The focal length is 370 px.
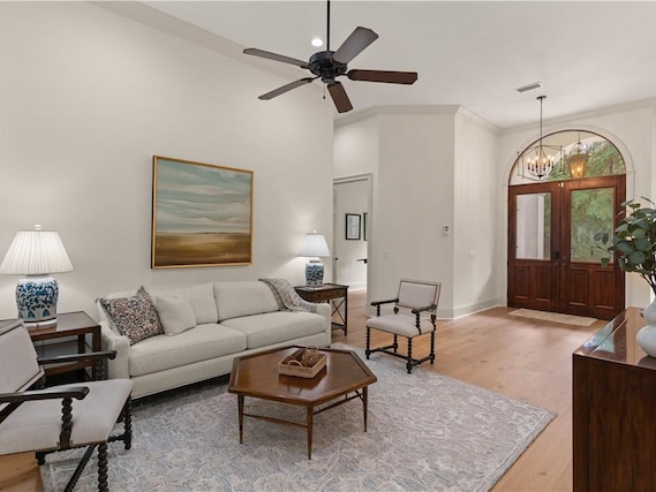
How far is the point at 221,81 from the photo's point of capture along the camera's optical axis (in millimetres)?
4217

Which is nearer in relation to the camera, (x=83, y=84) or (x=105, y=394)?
(x=105, y=394)

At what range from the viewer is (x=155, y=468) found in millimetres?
2169

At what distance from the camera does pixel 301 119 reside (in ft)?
16.5

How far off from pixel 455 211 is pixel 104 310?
5091 mm

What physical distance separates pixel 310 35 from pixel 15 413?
12.9 feet

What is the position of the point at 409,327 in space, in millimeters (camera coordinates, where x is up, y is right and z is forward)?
(-824, 827, 3724)

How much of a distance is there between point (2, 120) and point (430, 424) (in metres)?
4.00

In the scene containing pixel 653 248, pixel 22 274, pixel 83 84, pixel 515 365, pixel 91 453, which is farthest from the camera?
pixel 515 365

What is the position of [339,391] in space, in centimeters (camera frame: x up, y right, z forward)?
(-92, 7, 235)

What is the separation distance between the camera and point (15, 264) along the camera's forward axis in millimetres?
2671

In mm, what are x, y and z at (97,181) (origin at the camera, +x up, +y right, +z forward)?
(587, -2094, 3383)

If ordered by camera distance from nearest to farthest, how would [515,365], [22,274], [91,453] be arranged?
[91,453]
[22,274]
[515,365]

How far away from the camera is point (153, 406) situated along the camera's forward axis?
2.96 metres

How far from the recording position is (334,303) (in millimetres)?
6140

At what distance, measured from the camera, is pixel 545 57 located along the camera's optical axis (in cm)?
430

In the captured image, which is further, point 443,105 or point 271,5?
point 443,105

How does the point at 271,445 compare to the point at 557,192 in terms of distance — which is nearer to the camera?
the point at 271,445

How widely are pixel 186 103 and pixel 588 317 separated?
692 cm

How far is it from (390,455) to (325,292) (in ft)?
8.38

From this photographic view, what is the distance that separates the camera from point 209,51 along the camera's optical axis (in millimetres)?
4097

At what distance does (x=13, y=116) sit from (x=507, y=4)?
14.2 feet

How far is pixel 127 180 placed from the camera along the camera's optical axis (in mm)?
3565
